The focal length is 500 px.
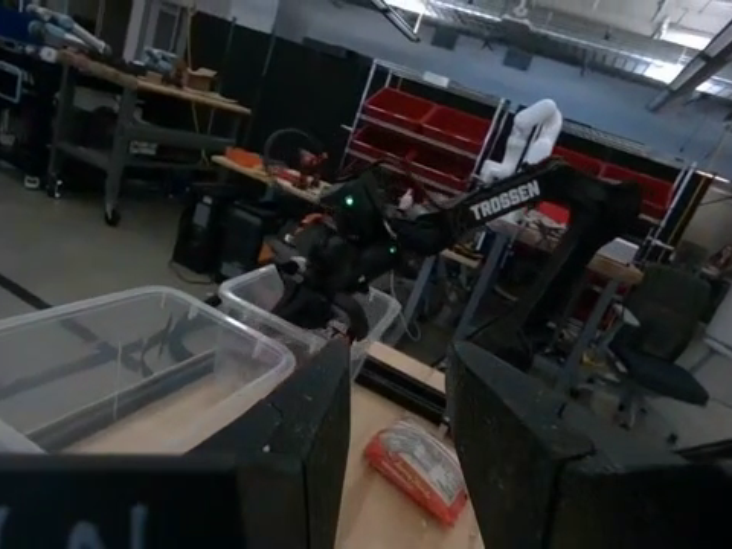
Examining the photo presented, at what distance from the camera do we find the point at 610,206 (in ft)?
2.07

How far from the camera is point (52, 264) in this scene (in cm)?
259.4

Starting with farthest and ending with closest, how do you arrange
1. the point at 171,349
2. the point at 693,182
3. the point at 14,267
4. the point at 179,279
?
the point at 693,182
the point at 179,279
the point at 14,267
the point at 171,349

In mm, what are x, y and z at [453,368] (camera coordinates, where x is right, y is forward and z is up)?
(18, 100, -19)

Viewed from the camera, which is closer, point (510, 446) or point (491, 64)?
point (510, 446)

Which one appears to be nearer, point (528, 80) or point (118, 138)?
point (118, 138)

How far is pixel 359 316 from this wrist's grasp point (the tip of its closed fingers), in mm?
466

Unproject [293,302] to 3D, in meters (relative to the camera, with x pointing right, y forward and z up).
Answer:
(-0.088, 0.600, -0.034)

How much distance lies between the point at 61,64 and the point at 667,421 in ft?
15.91

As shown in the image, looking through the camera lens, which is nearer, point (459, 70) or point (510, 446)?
point (510, 446)

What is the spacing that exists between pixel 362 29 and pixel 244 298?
499.6 centimetres

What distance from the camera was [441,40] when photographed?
4846 millimetres

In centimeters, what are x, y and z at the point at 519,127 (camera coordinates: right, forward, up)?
(79.0, 255.7, 75.9)

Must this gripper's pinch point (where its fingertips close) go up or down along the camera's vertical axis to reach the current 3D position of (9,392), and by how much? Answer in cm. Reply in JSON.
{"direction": "down", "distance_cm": 7.7}

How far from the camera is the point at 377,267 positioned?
2.029 feet

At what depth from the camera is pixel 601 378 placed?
351.8 cm

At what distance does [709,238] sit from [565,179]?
186.77 inches

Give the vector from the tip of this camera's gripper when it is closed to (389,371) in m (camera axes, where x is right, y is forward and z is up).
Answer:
(0.031, 0.716, -0.142)

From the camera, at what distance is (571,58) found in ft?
15.05

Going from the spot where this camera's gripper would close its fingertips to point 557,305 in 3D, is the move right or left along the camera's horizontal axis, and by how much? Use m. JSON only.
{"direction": "right", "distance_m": 0.262}

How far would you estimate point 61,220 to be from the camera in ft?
10.36

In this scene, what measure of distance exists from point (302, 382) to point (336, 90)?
4.67 metres

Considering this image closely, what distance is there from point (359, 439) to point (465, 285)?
112.60 inches

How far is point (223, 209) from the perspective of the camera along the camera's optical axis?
120.37 inches

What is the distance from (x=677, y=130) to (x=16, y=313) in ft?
17.06

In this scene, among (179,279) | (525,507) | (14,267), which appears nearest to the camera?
(525,507)

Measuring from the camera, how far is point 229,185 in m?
3.33
